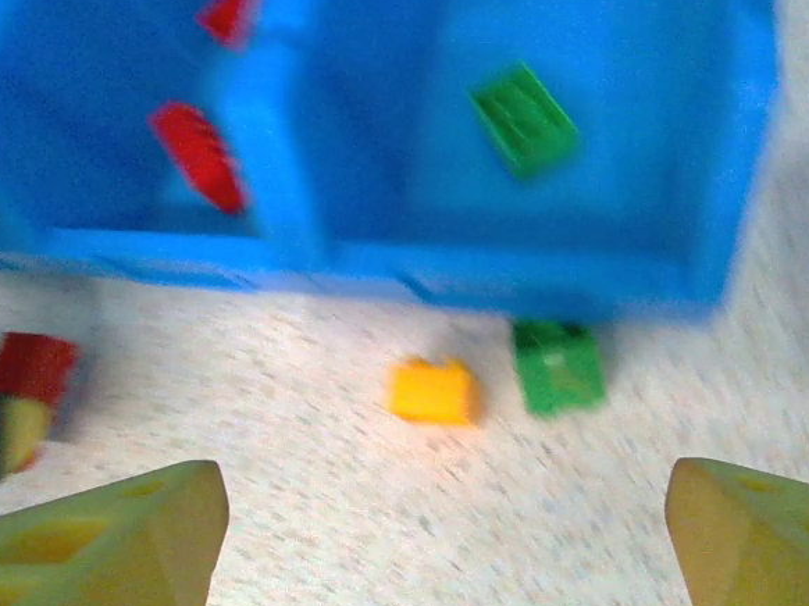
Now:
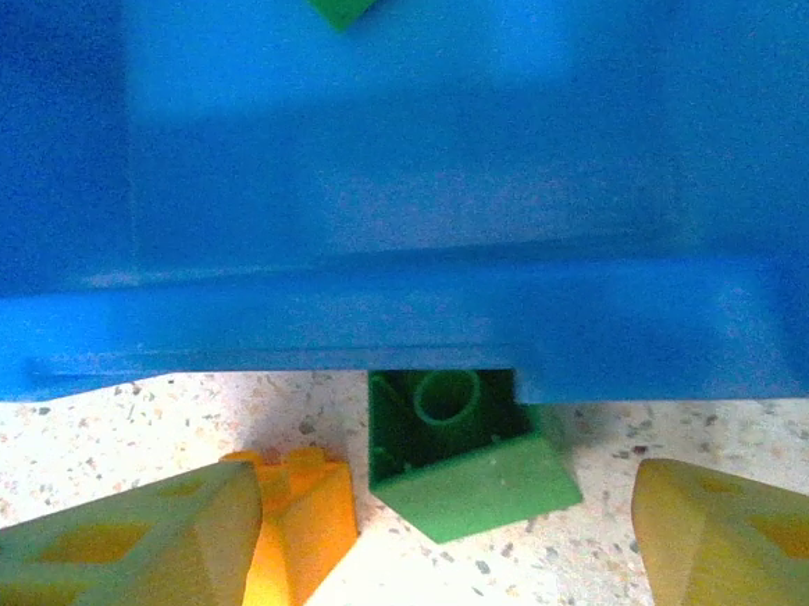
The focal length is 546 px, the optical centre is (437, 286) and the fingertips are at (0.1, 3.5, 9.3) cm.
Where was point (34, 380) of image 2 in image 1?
[404, 283]
